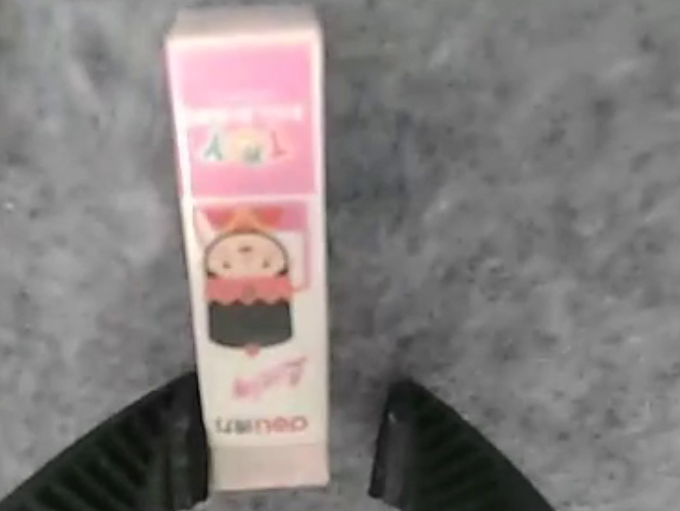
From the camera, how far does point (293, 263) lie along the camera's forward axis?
99 mm

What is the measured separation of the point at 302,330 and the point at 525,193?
3.4 cm

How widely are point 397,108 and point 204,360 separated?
40mm

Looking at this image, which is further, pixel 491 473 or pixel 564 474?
pixel 564 474

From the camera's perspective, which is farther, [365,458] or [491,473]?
[365,458]

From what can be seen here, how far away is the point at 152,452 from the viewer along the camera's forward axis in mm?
104

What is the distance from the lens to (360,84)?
0.339 ft

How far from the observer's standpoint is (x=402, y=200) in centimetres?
11.0

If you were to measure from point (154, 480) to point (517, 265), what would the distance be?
0.055 meters

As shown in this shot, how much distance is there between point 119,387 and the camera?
121mm

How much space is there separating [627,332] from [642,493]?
30 millimetres

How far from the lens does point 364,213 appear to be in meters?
0.110

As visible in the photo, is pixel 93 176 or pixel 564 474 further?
pixel 564 474

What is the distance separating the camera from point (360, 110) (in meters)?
0.105

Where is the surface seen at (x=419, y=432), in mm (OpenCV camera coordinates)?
(10, 23, 111)

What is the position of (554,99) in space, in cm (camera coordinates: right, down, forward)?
(2.6, -1.9, 10.5)

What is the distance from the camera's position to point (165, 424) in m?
0.107

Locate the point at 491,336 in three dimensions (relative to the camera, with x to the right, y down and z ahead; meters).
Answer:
(0.021, 0.011, 0.119)

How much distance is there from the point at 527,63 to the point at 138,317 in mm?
61

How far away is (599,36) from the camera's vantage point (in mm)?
102
